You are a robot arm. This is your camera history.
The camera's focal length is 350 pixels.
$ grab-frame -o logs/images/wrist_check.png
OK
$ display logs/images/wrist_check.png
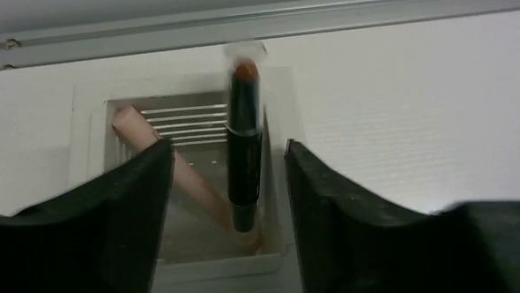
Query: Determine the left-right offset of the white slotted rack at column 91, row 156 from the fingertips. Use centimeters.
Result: 5.9 centimeters to the left
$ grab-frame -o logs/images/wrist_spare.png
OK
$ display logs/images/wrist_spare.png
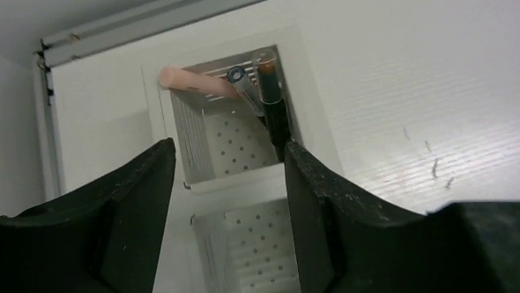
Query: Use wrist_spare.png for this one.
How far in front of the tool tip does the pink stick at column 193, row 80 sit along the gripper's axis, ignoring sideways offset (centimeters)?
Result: approx. 7.4 centimeters
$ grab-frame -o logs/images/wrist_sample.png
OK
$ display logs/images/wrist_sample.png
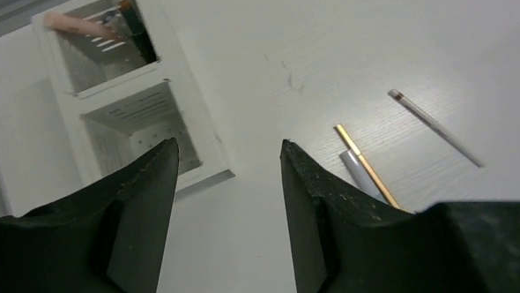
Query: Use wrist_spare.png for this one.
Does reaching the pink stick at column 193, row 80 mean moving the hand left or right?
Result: left
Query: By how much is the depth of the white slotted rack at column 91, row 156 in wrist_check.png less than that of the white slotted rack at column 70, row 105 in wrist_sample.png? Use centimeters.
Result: 12.6 centimeters
